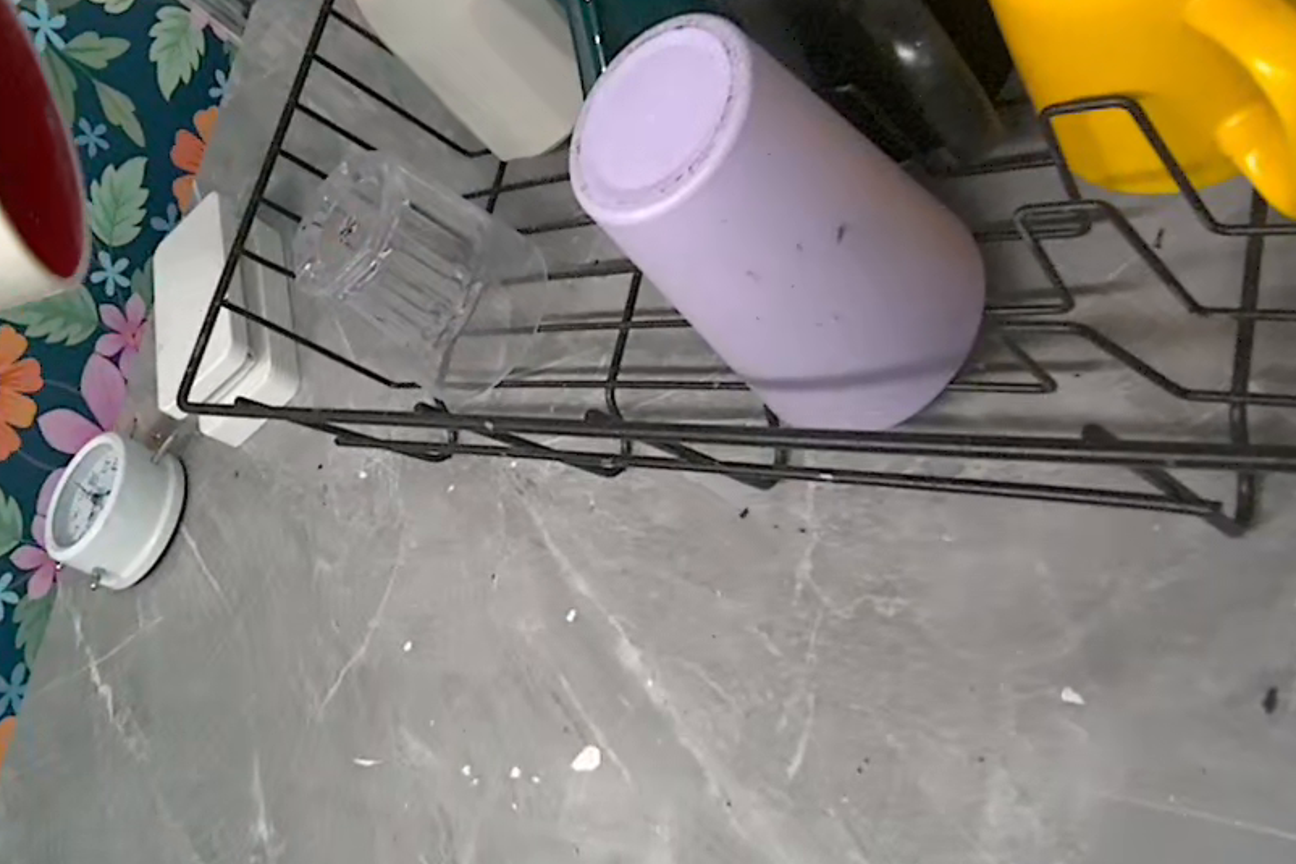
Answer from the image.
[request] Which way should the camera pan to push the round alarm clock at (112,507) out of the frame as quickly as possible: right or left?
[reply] right
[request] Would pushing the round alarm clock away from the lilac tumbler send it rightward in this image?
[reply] no
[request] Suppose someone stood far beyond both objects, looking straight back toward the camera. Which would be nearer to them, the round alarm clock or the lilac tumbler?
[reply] the round alarm clock
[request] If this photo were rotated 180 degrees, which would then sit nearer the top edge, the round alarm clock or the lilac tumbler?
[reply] the round alarm clock
